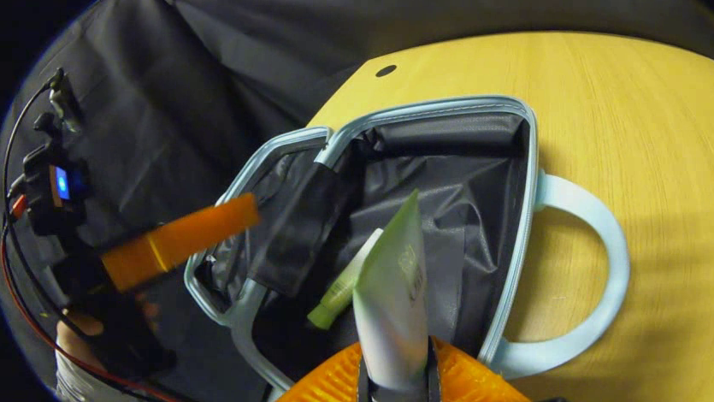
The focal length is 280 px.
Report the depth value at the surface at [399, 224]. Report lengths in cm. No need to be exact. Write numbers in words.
Ten centimetres
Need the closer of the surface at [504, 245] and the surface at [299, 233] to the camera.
The surface at [504, 245]
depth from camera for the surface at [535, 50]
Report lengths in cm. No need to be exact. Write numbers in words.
Thirty-six centimetres
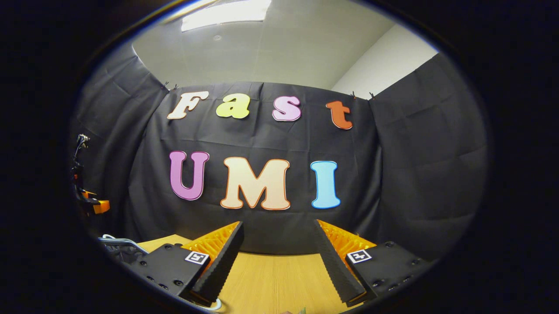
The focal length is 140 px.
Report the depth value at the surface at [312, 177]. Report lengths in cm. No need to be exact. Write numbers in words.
Seventy-nine centimetres
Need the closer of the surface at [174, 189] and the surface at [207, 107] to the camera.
The surface at [174, 189]
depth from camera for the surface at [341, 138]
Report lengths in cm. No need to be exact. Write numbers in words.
Ninety centimetres
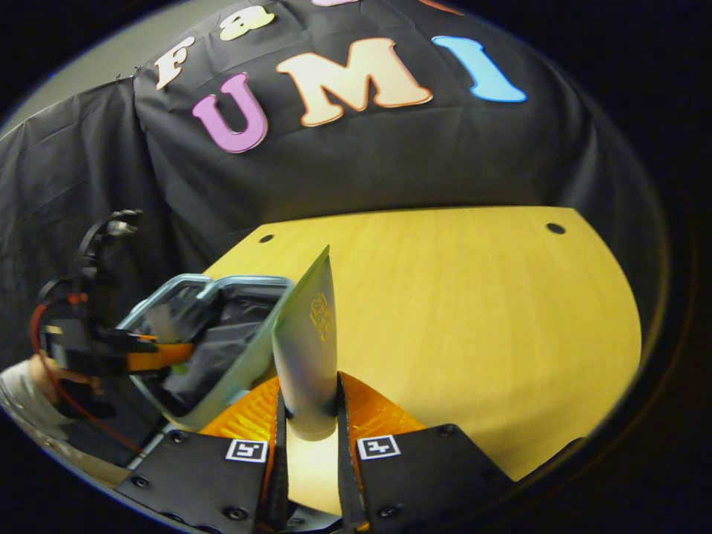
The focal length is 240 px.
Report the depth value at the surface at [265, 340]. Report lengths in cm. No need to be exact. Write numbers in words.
Thirty-three centimetres
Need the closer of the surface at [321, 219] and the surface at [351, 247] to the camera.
The surface at [351, 247]
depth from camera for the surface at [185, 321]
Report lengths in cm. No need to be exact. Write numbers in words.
Forty centimetres
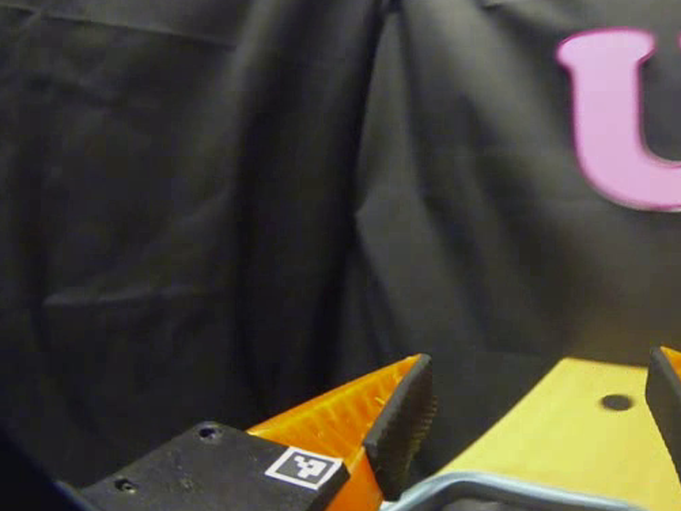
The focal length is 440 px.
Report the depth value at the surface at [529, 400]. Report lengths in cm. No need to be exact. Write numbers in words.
Fifty-nine centimetres
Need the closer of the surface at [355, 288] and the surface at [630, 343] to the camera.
The surface at [630, 343]
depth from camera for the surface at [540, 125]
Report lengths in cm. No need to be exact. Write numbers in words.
Fifty-nine centimetres
